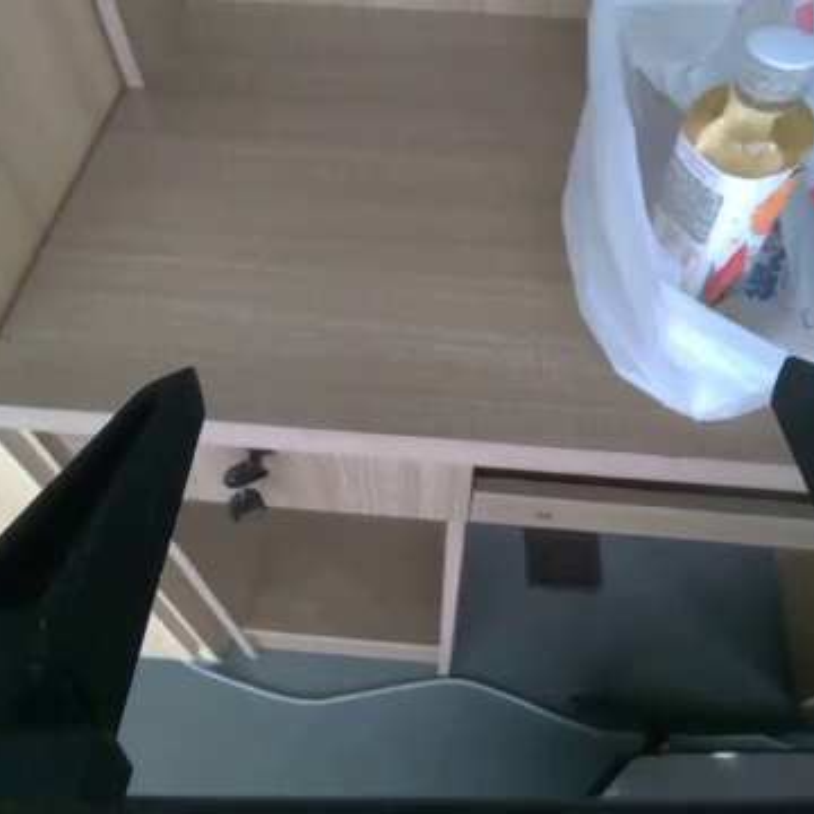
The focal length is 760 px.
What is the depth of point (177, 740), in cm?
103.7
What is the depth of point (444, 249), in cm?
54.1
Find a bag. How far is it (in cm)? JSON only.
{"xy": [699, 358], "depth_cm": 39.7}
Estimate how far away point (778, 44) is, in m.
0.371
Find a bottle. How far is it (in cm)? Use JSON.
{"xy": [749, 125], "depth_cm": 39.1}
